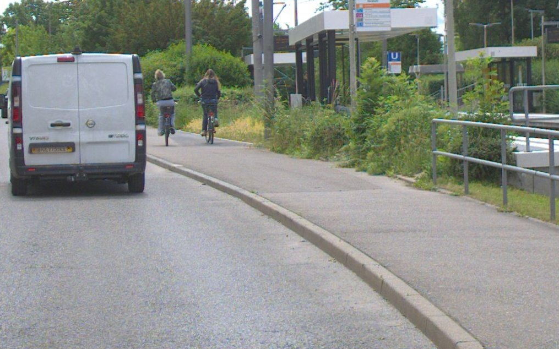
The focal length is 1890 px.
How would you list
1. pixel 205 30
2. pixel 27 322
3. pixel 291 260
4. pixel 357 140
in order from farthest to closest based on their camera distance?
pixel 205 30
pixel 357 140
pixel 291 260
pixel 27 322

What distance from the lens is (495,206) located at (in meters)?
21.2

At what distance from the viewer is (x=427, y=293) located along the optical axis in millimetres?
12306

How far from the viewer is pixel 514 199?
858 inches

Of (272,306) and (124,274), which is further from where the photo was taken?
(124,274)

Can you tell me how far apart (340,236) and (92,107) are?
338 inches

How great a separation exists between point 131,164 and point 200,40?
5348cm

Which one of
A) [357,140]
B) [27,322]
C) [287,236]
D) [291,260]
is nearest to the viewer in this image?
[27,322]

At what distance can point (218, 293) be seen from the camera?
13.4 metres

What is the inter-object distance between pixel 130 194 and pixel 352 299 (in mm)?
12892

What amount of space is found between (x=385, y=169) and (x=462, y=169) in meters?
2.83

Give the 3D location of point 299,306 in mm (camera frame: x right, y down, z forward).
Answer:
(130, 872, 12583)

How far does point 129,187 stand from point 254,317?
15.1 m

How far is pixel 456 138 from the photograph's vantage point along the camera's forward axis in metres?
28.7

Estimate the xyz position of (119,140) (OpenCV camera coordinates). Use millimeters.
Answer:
(-2110, -447, 24827)

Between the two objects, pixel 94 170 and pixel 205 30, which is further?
pixel 205 30

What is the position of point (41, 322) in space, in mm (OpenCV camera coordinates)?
(-1490, 922, 11818)

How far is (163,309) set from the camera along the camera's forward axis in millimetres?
12483

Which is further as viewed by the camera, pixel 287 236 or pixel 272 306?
pixel 287 236

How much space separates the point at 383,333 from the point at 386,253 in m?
3.75

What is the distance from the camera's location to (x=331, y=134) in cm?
3691

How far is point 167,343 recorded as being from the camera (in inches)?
437

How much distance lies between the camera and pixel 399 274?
13587 millimetres
